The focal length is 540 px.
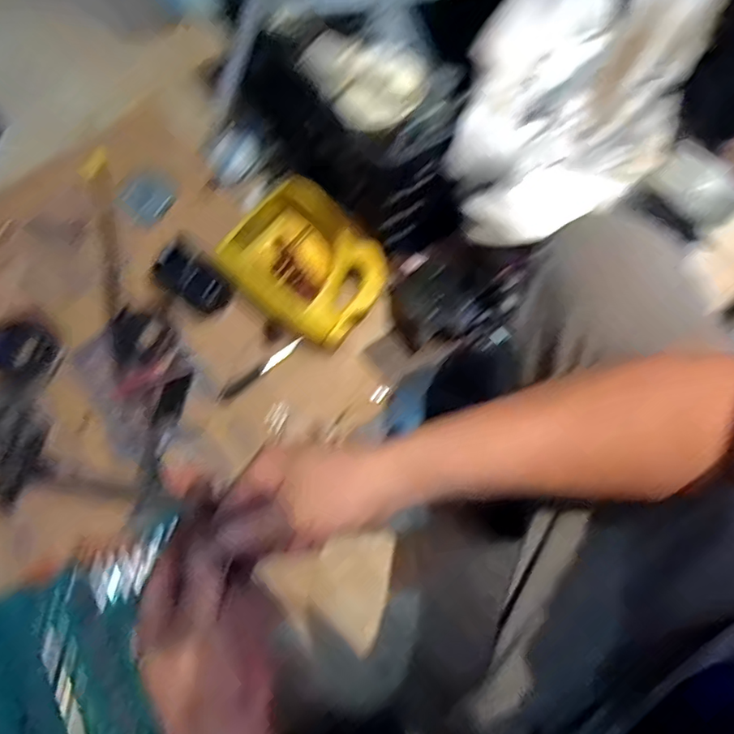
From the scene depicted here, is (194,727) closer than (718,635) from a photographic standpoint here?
Yes

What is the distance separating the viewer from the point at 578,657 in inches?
15.34

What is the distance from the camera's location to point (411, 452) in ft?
1.15

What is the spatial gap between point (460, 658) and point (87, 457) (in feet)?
1.97

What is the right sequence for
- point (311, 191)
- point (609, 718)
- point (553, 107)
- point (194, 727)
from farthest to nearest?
point (311, 191)
point (553, 107)
point (609, 718)
point (194, 727)

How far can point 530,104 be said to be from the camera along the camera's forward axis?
68.3cm

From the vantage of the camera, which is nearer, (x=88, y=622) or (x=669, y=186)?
(x=88, y=622)

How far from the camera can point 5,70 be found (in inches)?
40.39

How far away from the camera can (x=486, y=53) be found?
75.4 cm

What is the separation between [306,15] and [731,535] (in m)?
0.78

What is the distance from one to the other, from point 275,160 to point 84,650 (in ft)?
2.63

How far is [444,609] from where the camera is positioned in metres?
0.72

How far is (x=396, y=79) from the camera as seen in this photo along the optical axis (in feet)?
2.33

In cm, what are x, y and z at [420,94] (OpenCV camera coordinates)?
(7.1, -36.1, 71.1)

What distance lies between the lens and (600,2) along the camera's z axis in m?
0.70

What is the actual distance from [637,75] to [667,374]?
2.228ft

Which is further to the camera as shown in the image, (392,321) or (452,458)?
(392,321)

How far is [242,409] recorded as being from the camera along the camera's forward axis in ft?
2.64

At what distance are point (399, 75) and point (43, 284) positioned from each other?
0.79 m

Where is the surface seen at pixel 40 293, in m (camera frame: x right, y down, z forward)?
(-0.638, -0.144, 1.053)

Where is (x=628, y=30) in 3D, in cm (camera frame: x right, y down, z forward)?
(35.8, -46.0, 73.2)

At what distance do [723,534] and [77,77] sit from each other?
4.291 ft

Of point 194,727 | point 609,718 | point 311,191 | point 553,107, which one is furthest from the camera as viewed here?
point 311,191
